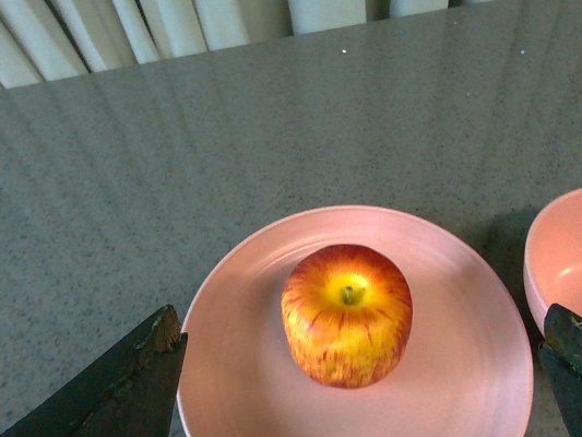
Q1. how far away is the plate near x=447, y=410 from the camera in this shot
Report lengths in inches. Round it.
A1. Roughly 9 inches.

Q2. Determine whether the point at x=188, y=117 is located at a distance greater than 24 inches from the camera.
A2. No

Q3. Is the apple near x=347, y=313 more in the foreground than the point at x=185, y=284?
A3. Yes

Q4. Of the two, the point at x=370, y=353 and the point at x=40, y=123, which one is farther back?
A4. the point at x=40, y=123

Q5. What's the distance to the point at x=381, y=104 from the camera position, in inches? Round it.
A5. Somewhere near 17 inches.

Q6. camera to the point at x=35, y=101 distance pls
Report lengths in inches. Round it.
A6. Close to 20 inches.

